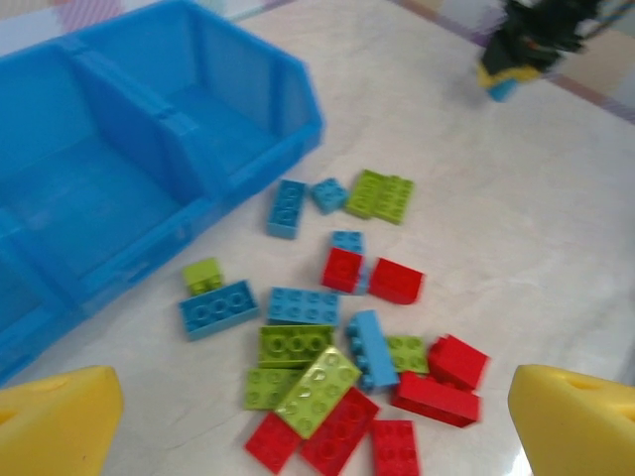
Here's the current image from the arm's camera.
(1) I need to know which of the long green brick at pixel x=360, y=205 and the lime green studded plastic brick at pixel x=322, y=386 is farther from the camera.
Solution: the long green brick
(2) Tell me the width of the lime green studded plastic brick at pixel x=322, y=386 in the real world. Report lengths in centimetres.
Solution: about 3.3 cm
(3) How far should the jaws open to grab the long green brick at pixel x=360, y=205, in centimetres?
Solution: about 2.7 cm
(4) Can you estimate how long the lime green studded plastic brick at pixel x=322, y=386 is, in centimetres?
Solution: about 6.3 cm
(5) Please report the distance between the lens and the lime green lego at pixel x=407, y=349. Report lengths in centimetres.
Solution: about 33.3 cm
